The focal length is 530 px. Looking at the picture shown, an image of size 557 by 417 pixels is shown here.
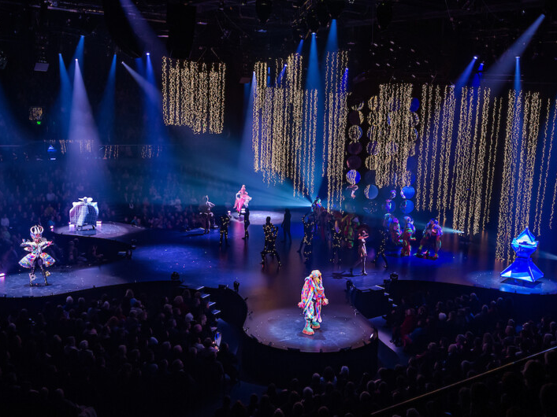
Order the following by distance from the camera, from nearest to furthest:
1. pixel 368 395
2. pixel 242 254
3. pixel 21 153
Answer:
pixel 368 395 < pixel 242 254 < pixel 21 153

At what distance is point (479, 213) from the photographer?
64.2 feet

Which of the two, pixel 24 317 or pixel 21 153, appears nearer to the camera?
pixel 24 317

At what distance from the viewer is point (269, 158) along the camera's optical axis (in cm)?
2770

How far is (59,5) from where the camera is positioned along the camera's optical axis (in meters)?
15.1

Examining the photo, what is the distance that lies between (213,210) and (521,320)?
46.4 feet

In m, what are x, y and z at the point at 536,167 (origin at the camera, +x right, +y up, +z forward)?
(8.50, 1.34, 17.08)

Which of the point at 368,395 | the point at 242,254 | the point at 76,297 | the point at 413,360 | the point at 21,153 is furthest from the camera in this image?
the point at 21,153

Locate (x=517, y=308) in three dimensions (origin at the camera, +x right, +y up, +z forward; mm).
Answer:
(5550, -2337, 12049)

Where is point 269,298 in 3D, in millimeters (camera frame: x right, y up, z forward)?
(-192, -2031, 11930)

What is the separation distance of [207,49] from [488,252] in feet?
36.5

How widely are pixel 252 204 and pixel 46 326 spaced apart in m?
16.8

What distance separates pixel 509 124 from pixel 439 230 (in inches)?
210

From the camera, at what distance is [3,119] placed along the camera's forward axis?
23384 millimetres

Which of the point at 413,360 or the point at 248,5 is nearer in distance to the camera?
the point at 413,360

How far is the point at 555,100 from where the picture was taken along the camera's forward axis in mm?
16175

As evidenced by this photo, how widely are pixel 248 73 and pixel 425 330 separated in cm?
1214

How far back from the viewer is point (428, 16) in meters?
14.8

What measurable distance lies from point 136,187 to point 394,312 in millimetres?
15703

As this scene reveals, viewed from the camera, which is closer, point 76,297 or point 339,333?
point 339,333

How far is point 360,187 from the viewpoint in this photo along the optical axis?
2077cm

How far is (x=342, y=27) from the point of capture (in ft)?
58.4

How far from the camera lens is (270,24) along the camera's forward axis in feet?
59.4
